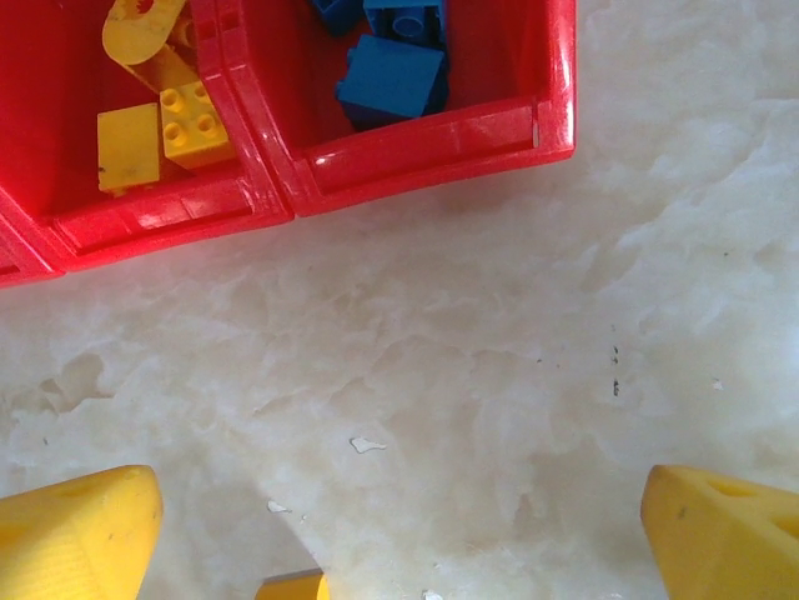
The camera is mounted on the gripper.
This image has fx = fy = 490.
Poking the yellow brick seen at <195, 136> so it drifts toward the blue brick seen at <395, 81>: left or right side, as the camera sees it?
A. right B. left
B

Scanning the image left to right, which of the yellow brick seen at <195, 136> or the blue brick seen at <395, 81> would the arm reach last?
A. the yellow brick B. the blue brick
B

